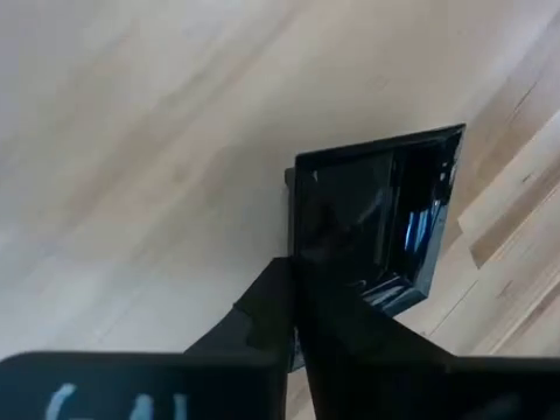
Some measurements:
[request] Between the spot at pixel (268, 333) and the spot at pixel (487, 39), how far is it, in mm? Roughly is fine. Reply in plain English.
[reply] The spot at pixel (268, 333) lies at a distance from the spot at pixel (487, 39) of about 127 mm.
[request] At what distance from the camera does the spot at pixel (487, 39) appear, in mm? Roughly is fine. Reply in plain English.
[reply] Seen from the camera, the spot at pixel (487, 39) lies at a depth of 131 mm.
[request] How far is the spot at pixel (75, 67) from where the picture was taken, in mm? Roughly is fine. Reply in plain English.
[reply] The camera sees the spot at pixel (75, 67) at a depth of 73 mm.
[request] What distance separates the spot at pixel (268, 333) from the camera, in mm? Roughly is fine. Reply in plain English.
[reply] The depth at the spot at pixel (268, 333) is 63 mm.
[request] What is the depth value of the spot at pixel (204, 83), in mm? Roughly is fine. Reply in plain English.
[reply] Looking through the camera, the spot at pixel (204, 83) is about 88 mm away.
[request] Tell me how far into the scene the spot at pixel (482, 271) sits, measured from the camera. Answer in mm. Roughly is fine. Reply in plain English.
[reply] Relative to the camera, the spot at pixel (482, 271) sits at a depth of 189 mm.
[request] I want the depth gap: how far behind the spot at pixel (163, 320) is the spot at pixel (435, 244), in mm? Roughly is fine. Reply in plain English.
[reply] From the camera, the spot at pixel (435, 244) is more distant than the spot at pixel (163, 320) by 21 mm.
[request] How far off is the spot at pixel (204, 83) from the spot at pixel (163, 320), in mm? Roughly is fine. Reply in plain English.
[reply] The distance separating the spot at pixel (163, 320) and the spot at pixel (204, 83) is roughly 65 mm.
